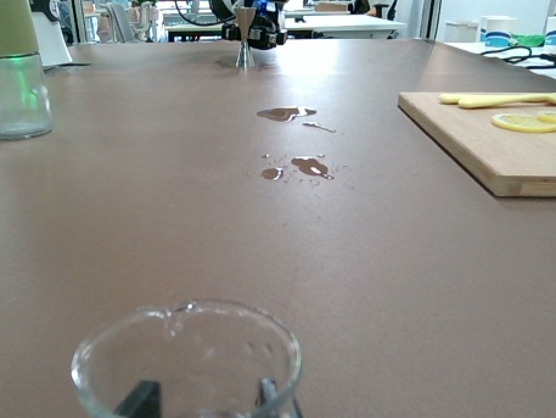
range to the surface at <61, 126>: 54.3cm
range the surface at <505, 311> to the surface at <219, 285>: 13.6cm
the surface at <97, 322> camera range: 20.7cm
